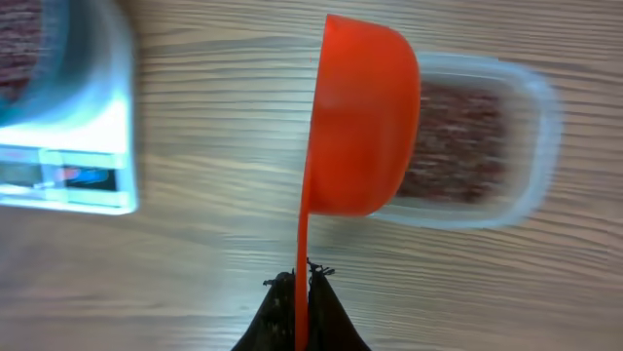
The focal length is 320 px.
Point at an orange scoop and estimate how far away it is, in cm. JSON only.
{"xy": [366, 98], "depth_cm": 9.1}
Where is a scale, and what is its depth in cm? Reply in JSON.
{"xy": [68, 172], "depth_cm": 30.0}
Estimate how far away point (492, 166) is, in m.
0.25
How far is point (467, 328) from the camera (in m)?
0.31
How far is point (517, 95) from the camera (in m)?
0.22
